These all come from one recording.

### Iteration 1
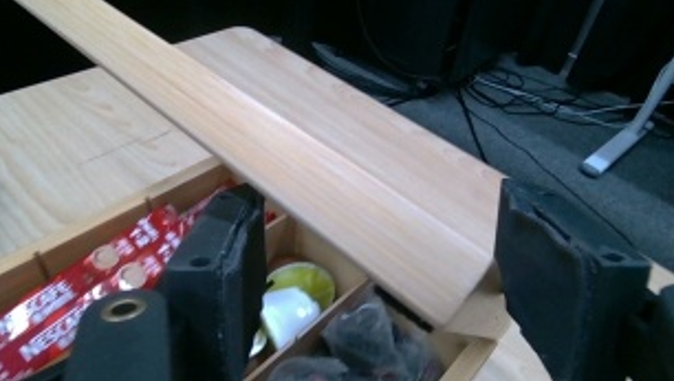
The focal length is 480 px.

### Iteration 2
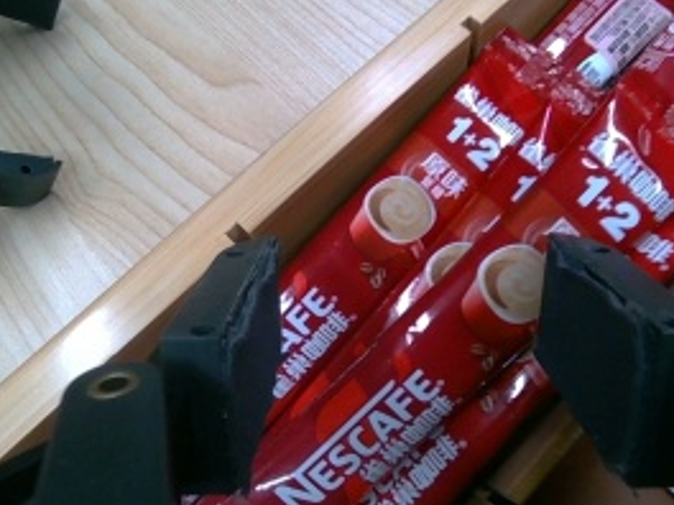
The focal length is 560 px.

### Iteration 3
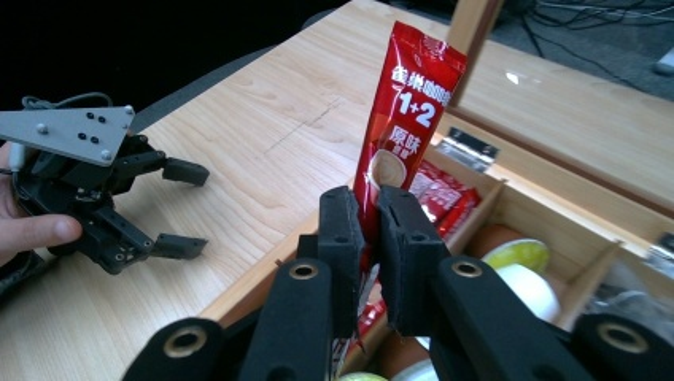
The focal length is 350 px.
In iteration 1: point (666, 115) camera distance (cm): 183
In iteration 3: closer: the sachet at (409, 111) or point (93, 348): sachet at (409, 111)
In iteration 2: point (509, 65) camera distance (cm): 13
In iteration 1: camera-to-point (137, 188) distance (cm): 42
